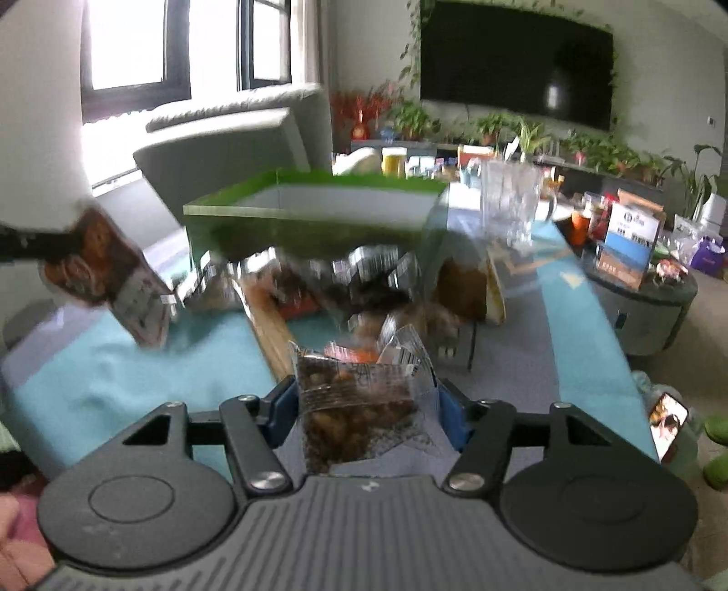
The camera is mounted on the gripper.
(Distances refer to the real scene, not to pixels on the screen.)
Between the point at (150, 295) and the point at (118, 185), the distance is 1.257 m.
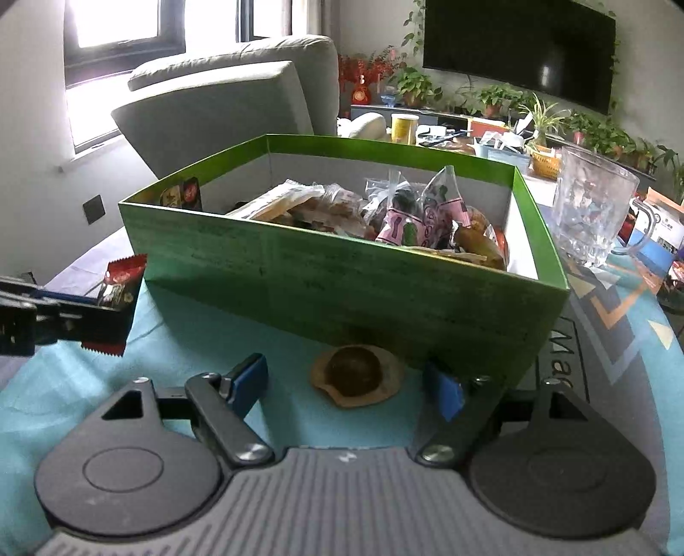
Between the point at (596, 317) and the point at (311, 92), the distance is 0.662 m.
